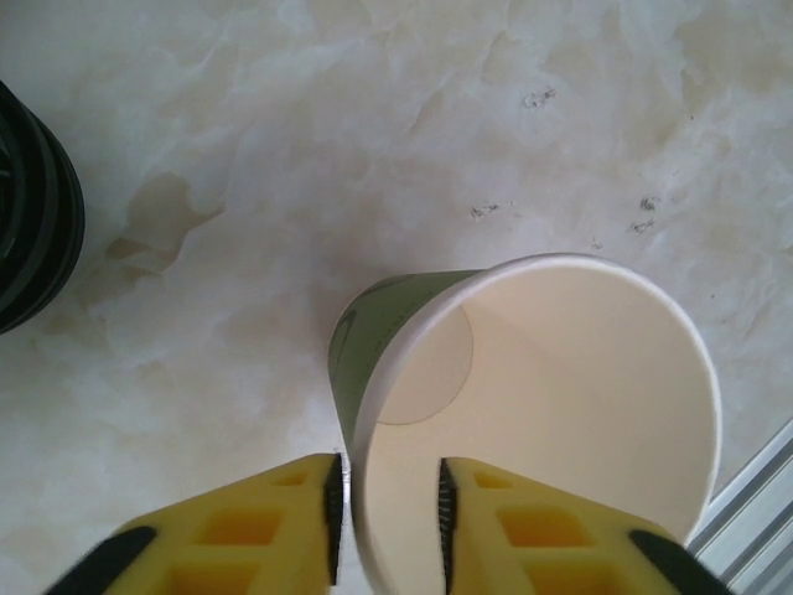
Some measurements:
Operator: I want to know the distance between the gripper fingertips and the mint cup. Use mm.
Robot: 78
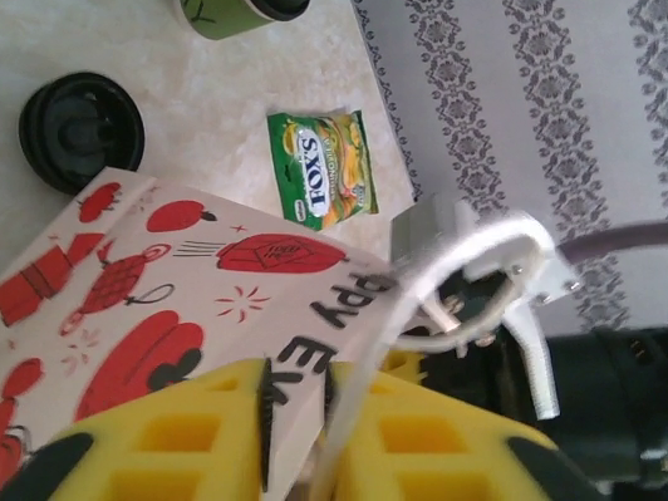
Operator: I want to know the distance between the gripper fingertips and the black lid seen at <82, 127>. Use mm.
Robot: 332
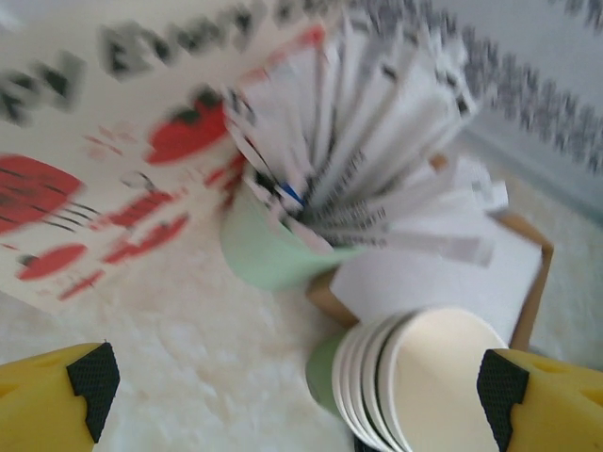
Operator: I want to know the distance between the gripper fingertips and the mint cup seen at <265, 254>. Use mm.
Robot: 175
